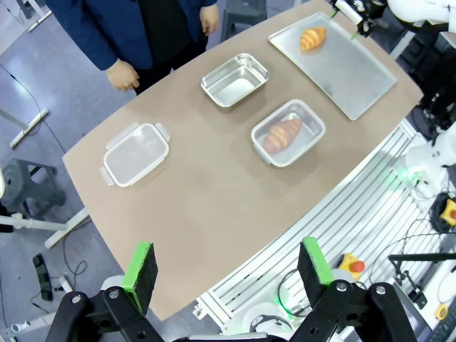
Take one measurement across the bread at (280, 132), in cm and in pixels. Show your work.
True size ≈ 7.1 cm
Edges: (273, 125), (291, 143)
Apparent size = sqrt((291 - 273)^2 + (143 - 125)^2) = 25 px
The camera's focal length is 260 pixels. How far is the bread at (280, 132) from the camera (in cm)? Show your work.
Depth = focal length * true size / apparent size = 260 * 7.1 / 25 = 73.8 cm
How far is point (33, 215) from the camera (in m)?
1.539
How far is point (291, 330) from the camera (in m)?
0.671
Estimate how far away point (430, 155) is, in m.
0.693
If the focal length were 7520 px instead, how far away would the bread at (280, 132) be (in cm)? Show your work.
Depth = focal length * true size / apparent size = 7520 * 7.1 / 25 = 2135.7 cm
